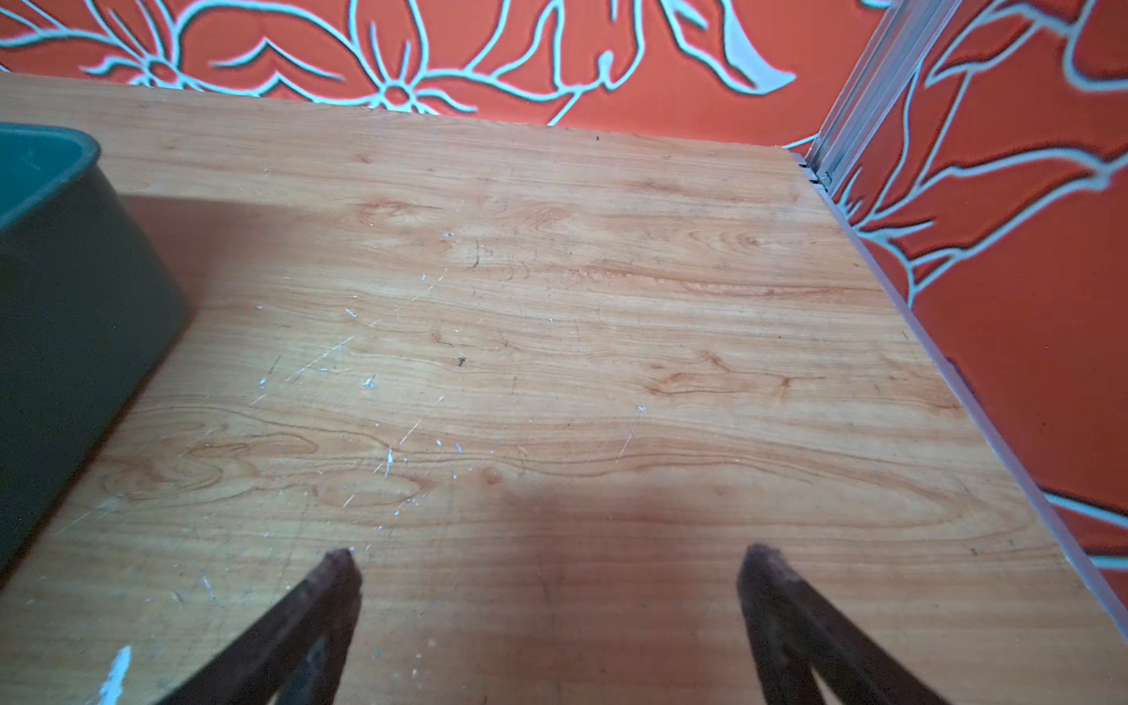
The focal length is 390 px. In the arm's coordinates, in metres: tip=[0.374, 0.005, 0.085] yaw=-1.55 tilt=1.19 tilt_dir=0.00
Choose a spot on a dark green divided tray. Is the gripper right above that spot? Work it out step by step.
Dark green divided tray: pixel (91, 299)
Going straight down, the gripper lands at: (539, 619)
Offset right in the image ~ -0.194 m
Offset up in the image ~ 0.101 m
Image right, in the arm's axes = (cos(yaw), sin(yaw)) = (cos(-1.55), sin(-1.55)) = (0.021, -1.000)
Image up, in the arm's axes = (-sin(yaw), cos(yaw)) = (1.000, 0.021)
Move = offset right * image right + offset up * image up = -0.194 * (0.021, -1.000) + 0.101 * (1.000, 0.021) = (0.097, 0.196) m
Target = tip + move = (0.374, 0.005) + (0.097, 0.196) = (0.471, 0.201) m
Distance to move = sqrt(0.097**2 + 0.196**2) = 0.219 m
Lined up (within 0.02 m)? 0.219 >= 0.02, so no
